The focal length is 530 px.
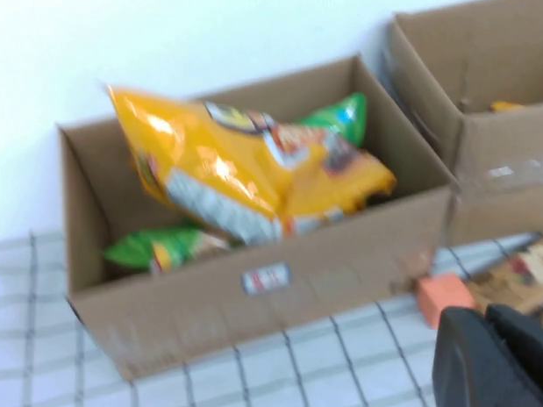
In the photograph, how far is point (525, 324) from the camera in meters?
0.100

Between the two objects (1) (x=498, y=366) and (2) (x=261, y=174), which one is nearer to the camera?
(1) (x=498, y=366)

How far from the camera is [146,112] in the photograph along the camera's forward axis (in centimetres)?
37.7

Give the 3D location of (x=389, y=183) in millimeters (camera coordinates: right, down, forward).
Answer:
(85, -14, 385)

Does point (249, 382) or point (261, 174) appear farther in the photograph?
point (249, 382)

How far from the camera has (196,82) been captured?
56.9 centimetres

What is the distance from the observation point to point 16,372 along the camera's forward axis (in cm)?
48.4

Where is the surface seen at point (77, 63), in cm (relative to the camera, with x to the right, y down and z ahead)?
(-18.6, -13.4, 51.3)

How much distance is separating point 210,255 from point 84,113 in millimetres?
226

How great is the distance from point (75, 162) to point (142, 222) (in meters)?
0.113

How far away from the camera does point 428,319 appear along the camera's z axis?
517 millimetres

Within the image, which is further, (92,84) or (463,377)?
(92,84)

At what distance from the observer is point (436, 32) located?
56.2cm

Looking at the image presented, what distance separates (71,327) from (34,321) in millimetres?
39

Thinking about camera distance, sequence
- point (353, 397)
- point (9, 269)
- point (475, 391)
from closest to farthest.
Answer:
point (475, 391), point (353, 397), point (9, 269)

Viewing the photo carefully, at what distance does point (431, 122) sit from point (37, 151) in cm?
40.2

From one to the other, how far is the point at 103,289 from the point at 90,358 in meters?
0.152

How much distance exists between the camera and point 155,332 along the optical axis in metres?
0.436

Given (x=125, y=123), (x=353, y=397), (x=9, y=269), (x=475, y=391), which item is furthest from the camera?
(x=9, y=269)

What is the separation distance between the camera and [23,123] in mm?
540

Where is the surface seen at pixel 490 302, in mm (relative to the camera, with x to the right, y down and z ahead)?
(211, 95, 514)

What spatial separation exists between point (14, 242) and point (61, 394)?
0.203 m

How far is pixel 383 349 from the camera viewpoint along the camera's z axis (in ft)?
1.656
